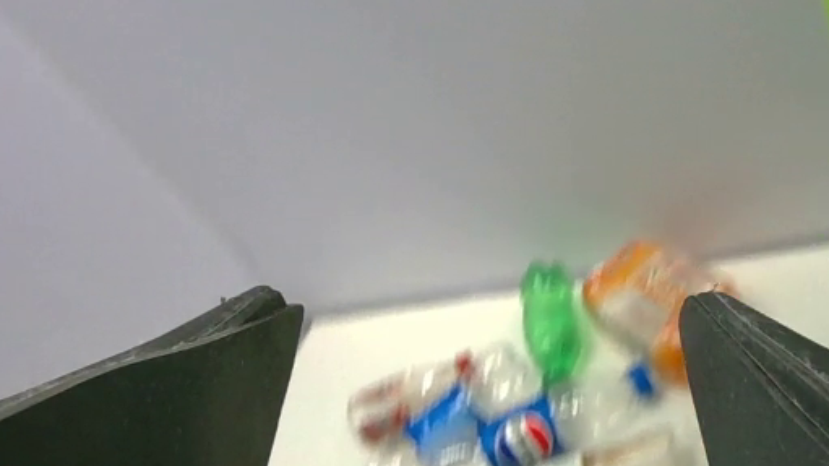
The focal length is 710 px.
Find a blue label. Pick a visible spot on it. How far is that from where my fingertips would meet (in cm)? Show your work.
Where the fingertips would meet: at (486, 303), depth ≈ 14.9 cm
Blue label: at (518, 437), depth ≈ 64.4 cm
Ahead = object depth − fingertip depth = 64.4 − 14.9 = 49.5 cm
Right of the fingertips ≈ 1.9 cm
Down from the fingertips ≈ 18.4 cm
Straight-line distance = √(ahead² + right² + down²) = √(49.5² + 1.9² + 18.4²) = 52.8 cm
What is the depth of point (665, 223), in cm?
75.2
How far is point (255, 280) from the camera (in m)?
1.021
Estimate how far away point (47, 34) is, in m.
0.795
